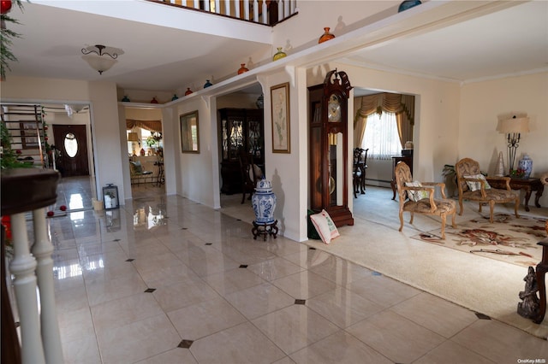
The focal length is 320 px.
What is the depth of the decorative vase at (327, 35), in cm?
360.9
